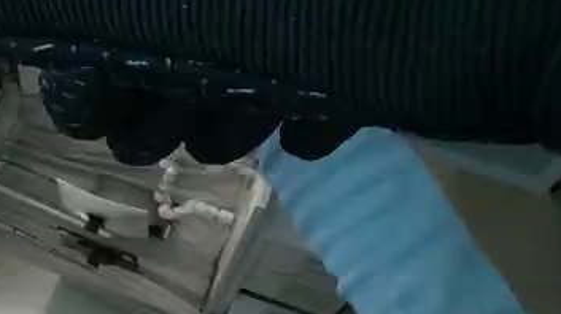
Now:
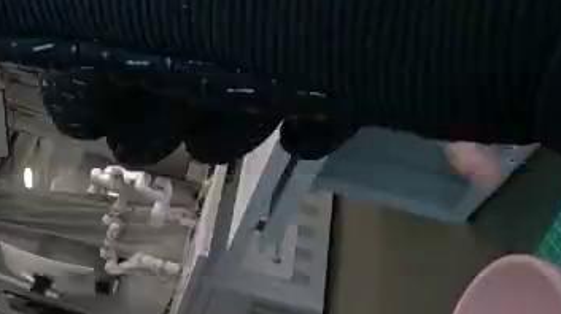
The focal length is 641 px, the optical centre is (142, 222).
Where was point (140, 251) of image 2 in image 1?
[194, 197]
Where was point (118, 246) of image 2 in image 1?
[173, 191]
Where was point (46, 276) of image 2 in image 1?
[100, 216]
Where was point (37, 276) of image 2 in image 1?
[91, 215]
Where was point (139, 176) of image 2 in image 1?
hidden
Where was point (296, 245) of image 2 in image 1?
hidden
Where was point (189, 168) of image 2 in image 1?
hidden
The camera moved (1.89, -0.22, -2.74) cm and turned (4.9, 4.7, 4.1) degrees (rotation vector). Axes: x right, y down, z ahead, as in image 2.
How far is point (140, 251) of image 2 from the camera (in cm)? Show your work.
Same point in image 1: (194, 197)
Lens distortion: small
Without the rotation = (194, 197) rotated by (-4.9, -4.7, -4.1) degrees = (141, 250)
Parallax in x = 141 - 140 = 1 px, too small to triangulate
Depth ≈ 449.2 cm
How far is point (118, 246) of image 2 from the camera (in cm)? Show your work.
Same point in image 1: (173, 191)
Lens distortion: small
Without the rotation = (173, 191) rotated by (-4.9, -4.7, -4.1) degrees = (120, 246)
Parallax in x = 120 - 118 = 2 px, too small to triangulate
Depth ≈ 451.7 cm
